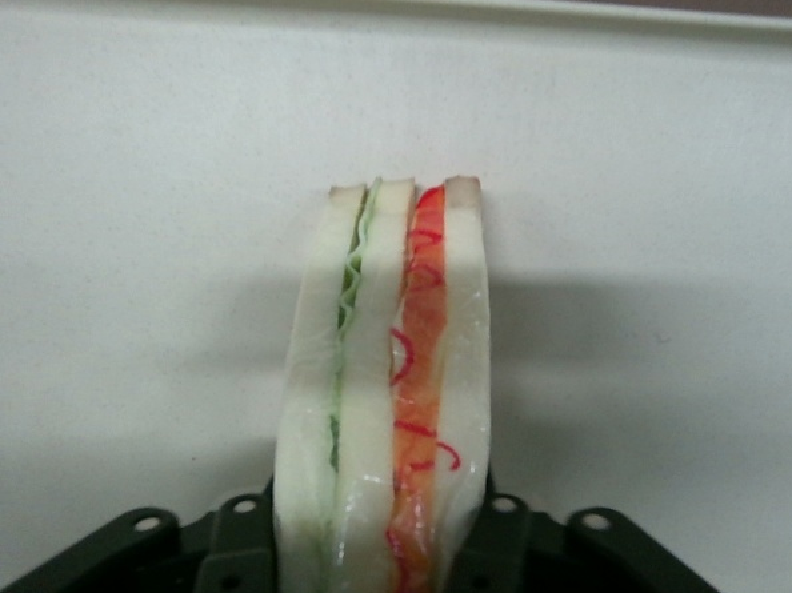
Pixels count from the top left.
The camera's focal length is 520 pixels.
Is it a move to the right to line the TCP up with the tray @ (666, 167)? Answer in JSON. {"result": true}
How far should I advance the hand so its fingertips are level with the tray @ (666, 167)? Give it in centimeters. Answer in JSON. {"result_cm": 3.0}
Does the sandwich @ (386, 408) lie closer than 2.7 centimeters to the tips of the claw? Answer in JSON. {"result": false}
